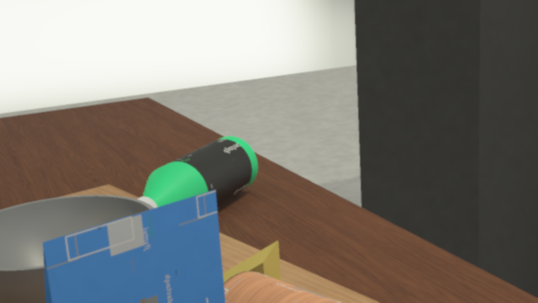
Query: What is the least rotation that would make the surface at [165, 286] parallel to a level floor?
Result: About 90 deg
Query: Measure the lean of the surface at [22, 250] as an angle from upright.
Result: About 39 deg
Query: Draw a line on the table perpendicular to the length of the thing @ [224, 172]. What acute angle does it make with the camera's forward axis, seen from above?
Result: About 64 deg
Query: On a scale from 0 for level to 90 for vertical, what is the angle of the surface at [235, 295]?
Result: About 29 deg
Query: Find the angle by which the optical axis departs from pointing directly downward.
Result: About 75 deg
